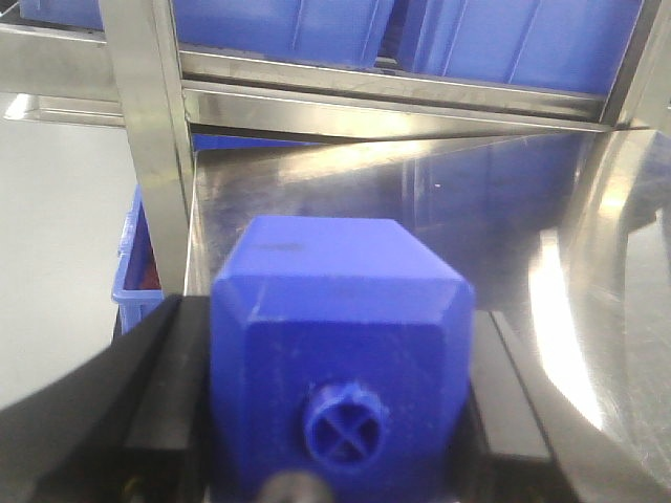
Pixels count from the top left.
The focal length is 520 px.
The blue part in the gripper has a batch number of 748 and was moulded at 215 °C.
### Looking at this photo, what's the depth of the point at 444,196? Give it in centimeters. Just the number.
54.4

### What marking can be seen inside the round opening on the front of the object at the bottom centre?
A cross shape

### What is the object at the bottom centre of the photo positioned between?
It is between the dark gripper fingers.

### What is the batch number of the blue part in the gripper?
The batch number of the blue part is 748.

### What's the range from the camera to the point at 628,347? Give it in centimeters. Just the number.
38.2

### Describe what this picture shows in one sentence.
A dark gripper holds a blue plastic part with a round opening in front of a shiny metal surface, with metal rails and blue containers behind it.

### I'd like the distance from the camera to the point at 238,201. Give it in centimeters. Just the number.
51.9

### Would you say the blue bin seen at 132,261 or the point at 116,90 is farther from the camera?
blue bin seen at 132,261

